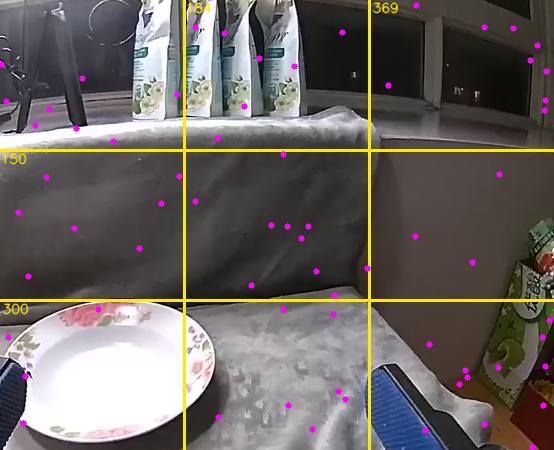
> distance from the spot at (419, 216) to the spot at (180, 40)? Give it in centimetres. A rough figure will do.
40
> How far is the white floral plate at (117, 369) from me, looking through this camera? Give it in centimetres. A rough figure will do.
32
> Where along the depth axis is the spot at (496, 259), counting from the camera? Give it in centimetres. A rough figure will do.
61
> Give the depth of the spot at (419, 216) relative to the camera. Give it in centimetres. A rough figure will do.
52
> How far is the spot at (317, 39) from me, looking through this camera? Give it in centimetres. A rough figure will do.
119
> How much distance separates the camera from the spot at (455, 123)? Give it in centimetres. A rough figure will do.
143
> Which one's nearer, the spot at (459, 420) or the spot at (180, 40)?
spot at (459, 420)
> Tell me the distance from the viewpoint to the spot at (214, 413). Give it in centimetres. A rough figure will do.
29
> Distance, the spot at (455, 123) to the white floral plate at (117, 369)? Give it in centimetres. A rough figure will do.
147
